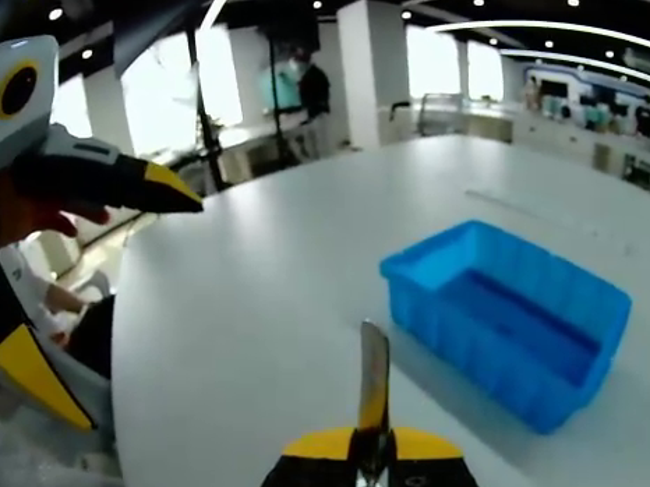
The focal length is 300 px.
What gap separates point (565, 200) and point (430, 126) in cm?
221.3

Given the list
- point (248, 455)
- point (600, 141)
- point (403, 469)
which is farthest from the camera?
point (600, 141)

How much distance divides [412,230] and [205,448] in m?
0.33

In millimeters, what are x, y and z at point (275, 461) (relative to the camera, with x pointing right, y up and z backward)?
(-36, -129, -142)

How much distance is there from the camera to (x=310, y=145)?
220.4 cm

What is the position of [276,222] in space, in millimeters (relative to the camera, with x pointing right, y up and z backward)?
(-76, 33, -460)

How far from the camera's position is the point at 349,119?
3722mm

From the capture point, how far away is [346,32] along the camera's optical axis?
3.10 metres

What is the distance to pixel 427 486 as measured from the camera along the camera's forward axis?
5.1 centimetres

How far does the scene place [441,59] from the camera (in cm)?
381.8

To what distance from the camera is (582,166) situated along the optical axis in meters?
0.62

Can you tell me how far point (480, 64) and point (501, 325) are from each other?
5.67m

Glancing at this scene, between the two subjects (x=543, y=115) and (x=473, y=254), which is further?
(x=543, y=115)

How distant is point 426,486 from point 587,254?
37.1 centimetres

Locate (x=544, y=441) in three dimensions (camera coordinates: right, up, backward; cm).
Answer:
(12.9, -11.8, -11.0)

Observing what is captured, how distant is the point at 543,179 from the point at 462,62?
4903 mm

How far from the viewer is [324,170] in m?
0.70

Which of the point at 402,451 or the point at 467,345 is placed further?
the point at 467,345

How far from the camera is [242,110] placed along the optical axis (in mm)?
3649

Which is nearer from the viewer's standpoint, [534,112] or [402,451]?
[402,451]

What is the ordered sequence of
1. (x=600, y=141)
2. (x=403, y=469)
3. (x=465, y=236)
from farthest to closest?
(x=600, y=141) → (x=465, y=236) → (x=403, y=469)

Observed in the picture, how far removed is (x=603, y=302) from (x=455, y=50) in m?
5.33

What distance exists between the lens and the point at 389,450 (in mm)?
76
